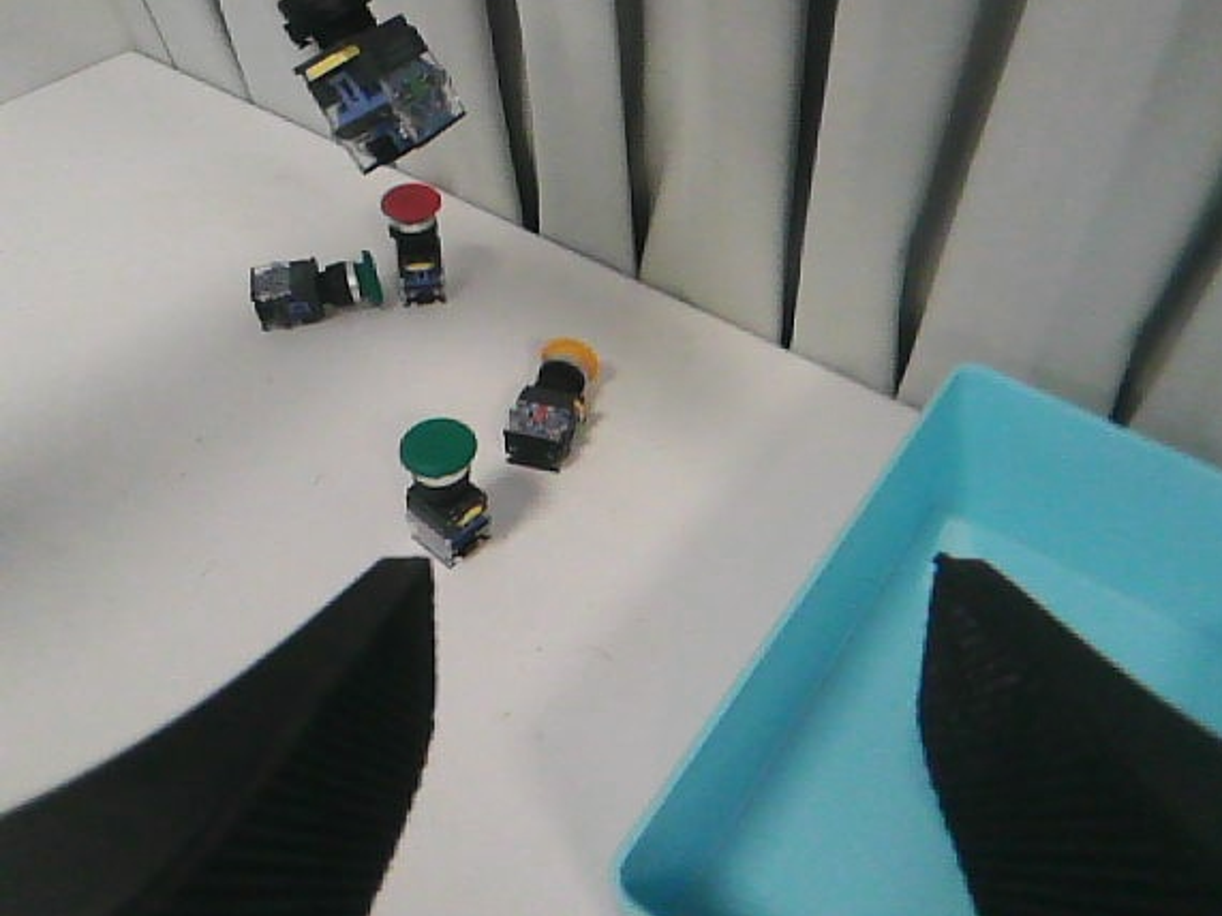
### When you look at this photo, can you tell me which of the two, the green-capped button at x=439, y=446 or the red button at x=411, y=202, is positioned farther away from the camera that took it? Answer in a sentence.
Between the green-capped button at x=439, y=446 and the red button at x=411, y=202, the one lying at greater depth is the red button.

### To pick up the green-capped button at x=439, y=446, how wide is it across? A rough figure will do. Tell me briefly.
The green-capped button at x=439, y=446 is approximately 4 centimeters in width.

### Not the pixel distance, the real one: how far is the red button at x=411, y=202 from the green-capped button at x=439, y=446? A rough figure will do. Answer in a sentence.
The real-world distance between the red button at x=411, y=202 and the green-capped button at x=439, y=446 is approximately 22 centimeters.

